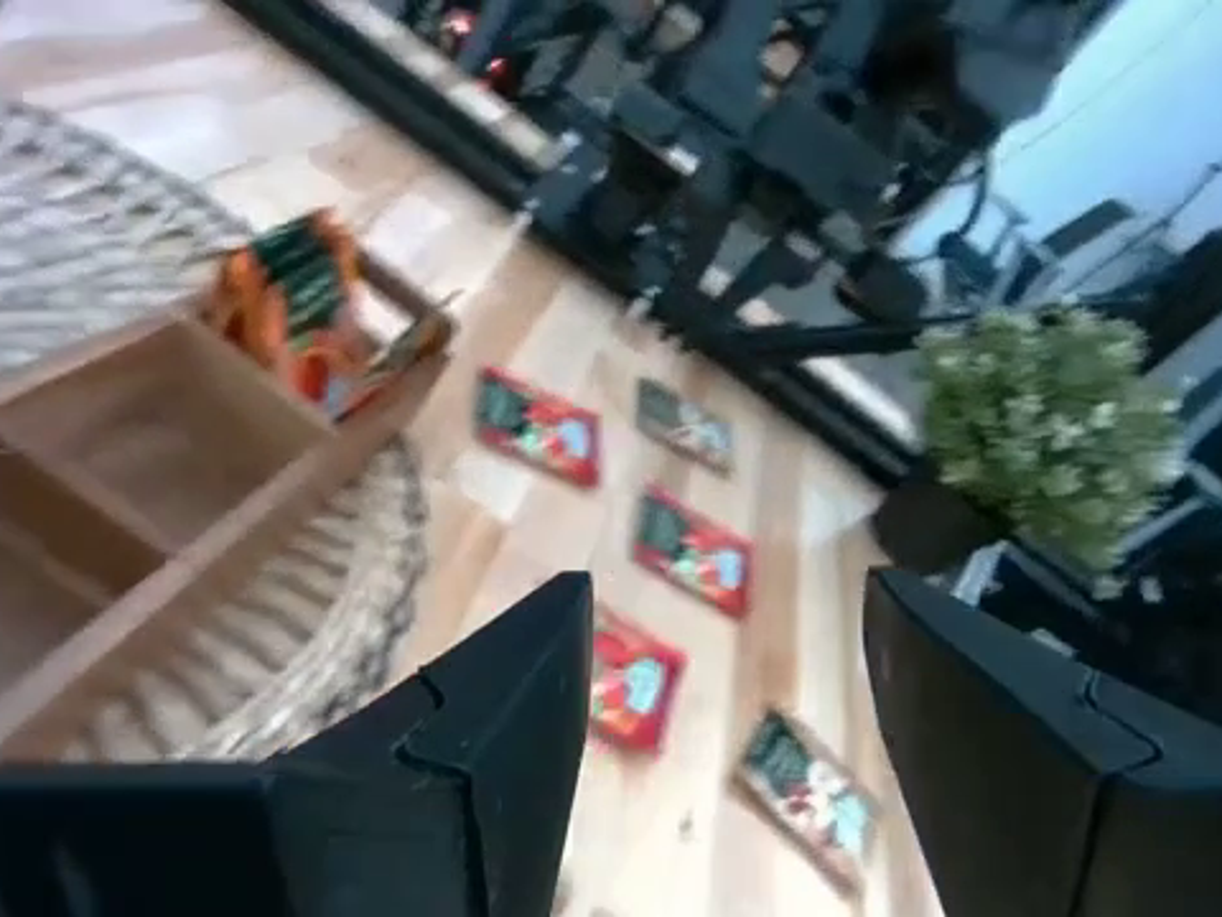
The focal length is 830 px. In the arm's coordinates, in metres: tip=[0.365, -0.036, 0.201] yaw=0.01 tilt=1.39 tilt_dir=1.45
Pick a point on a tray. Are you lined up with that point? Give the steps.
Tray: at (70, 510)
Where the gripper would land, going straight down: below the picture
Gap right in the picture ≈ -0.108 m
Gap up in the picture ≈ 0.101 m
Picture right, in the arm's axes = (cos(yaw), sin(yaw)) = (cos(0.01), sin(0.01)) = (1.000, 0.010)
Picture up, in the arm's axes = (-sin(yaw), cos(yaw)) = (-0.010, 1.000)
Move = gap right × picture right + gap up × picture up = -0.108 × (1.000, 0.010) + 0.101 × (-0.010, 1.000) = (-0.109, 0.100) m
New position = tip + move = (0.365, -0.036) + (-0.109, 0.100) = (0.256, 0.064) m
Length of the move = √((-0.109)² + 0.100²) = 0.148 m
Lined up (within 0.02 m)? 0.148 ≥ 0.02, so no
